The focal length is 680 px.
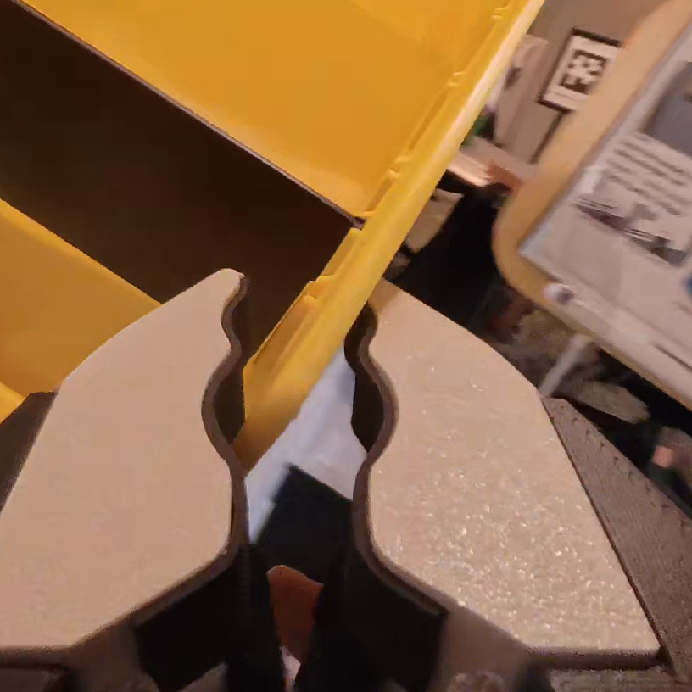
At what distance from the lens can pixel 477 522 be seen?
7.8cm

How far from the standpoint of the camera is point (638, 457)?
2.151 meters

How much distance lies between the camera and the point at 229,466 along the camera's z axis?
8.3cm

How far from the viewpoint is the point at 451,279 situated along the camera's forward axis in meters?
2.233

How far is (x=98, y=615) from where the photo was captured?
6.6 centimetres

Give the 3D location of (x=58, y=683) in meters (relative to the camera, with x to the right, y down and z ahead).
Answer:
(-0.026, 0.030, 0.061)

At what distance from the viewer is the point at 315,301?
0.127 m

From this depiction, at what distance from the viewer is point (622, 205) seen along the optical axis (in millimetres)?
472

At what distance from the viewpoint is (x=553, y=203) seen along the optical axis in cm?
49.1

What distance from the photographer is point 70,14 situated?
247 mm
